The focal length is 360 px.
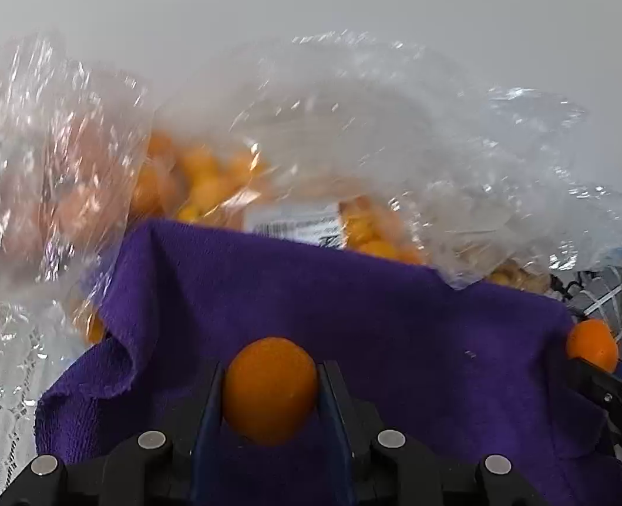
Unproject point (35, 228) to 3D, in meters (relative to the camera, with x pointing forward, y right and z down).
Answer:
(0.137, -0.132, -0.014)

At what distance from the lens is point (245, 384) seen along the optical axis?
0.100 meters

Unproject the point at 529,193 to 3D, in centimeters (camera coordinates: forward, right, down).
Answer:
(24.6, 17.4, -4.9)

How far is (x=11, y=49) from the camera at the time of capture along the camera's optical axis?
12.2 cm

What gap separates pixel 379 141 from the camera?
227 mm

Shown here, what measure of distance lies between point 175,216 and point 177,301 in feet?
0.151

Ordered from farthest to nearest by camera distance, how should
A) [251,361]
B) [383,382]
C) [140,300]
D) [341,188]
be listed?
[341,188], [383,382], [140,300], [251,361]

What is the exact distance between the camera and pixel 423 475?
2.50 inches

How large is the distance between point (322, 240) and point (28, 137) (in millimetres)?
171

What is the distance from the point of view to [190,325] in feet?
0.551

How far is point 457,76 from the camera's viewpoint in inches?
8.23

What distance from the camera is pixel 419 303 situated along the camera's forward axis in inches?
8.50

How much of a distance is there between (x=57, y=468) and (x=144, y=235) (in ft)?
0.399

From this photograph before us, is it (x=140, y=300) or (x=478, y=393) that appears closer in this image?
(x=140, y=300)

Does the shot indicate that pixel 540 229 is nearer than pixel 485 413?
No

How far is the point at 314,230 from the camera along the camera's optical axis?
0.206 meters

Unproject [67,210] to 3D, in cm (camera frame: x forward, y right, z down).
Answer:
(14.6, -11.7, -2.3)

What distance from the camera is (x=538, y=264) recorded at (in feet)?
0.776

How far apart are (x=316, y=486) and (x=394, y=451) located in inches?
3.39

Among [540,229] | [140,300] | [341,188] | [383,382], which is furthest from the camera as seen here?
[540,229]

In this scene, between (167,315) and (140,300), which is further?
(167,315)

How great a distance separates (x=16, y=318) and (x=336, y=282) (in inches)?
6.91

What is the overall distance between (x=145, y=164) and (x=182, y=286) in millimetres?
75
